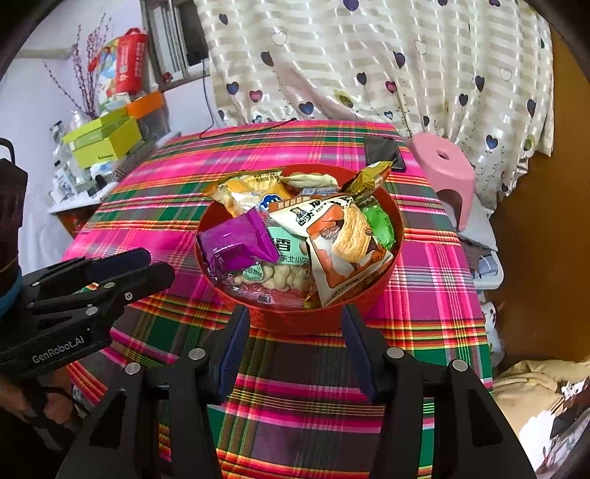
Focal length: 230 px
**Is pulling the black phone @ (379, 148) to the left in the photo a way to move it away from the purple packet @ (234, 245)? Answer in JSON.**
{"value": "no"}

**Suppose someone stood far beyond both objects, looking straight back toward the camera. Which would be nearer to them, the black phone or the purple packet @ (234, 245)? Answer in JSON.**
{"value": "the black phone"}

**From the camera's view, does putting your hand on the left side of the purple packet @ (234, 245) and pushing move the purple packet @ (234, 245) toward the black phone? Answer in JSON.**
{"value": "yes"}

**Dragging both straight at the camera, does the purple packet @ (234, 245) reach it after the black phone? Answer in JSON.**
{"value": "no"}

